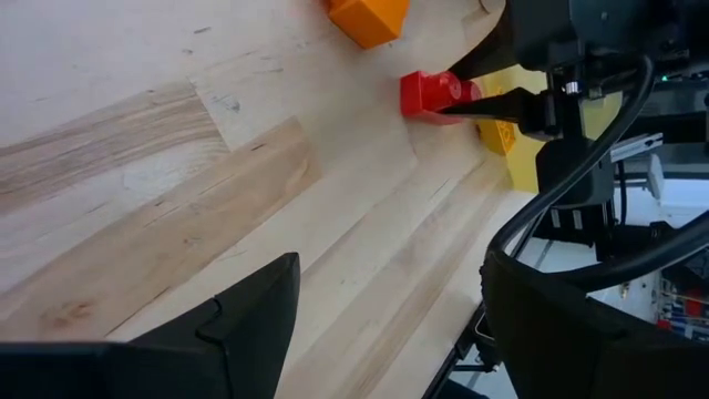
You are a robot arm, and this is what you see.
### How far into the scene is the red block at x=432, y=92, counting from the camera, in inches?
10.7 inches

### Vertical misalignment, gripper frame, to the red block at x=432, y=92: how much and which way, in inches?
1.6 inches up

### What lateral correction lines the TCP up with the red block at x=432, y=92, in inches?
1.8 inches to the right

